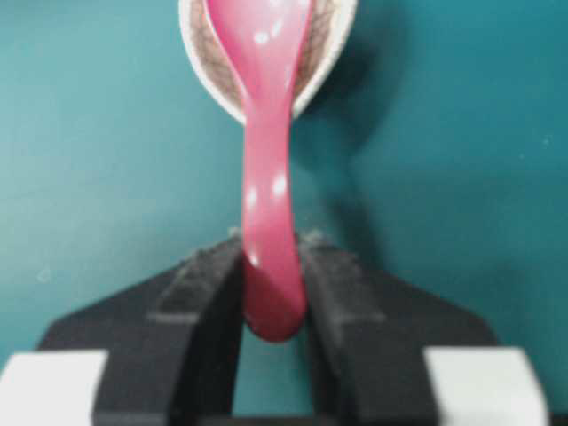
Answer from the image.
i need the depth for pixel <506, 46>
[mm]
The camera is 200 mm from pixel <506, 46>.
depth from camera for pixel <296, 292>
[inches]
That's 5.5 in.
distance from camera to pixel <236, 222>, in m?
Depth: 0.202 m.
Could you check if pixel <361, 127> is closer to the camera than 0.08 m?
nope
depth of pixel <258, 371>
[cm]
Pixel <258, 371> sits about 18.4 cm away.
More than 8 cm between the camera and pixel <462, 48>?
yep
